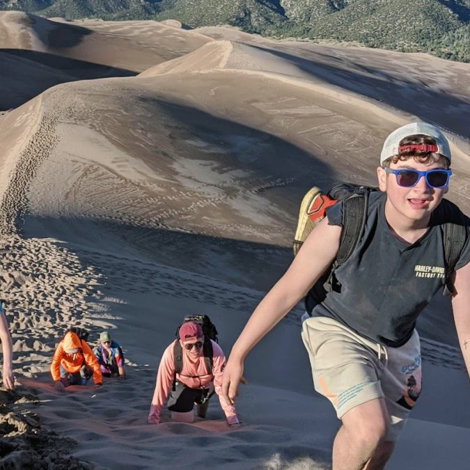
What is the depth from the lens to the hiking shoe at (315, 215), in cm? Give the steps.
Edges: (336, 200), (294, 255)
Physical size across the line of sight ≈ 26.9 cm
Size in the image = √((336 − 294)² + (255 − 200)²) = 69 px
Focal length ≈ 760 px
Depth = focal length × physical size / size in the image = 760 × 26.9 / 69 = 296.3 cm
